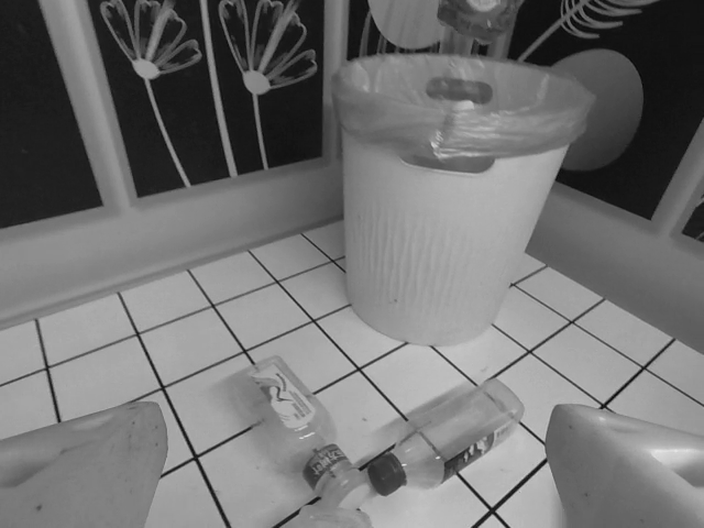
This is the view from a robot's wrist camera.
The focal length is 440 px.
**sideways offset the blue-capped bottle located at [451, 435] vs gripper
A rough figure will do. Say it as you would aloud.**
right: ten centimetres

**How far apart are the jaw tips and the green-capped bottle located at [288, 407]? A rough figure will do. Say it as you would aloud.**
thirty-three centimetres

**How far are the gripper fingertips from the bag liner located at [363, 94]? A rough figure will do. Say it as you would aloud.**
thirty-six centimetres

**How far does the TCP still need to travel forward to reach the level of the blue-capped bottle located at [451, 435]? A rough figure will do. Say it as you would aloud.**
twenty-four centimetres

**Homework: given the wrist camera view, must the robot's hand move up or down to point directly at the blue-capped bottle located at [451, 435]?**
down

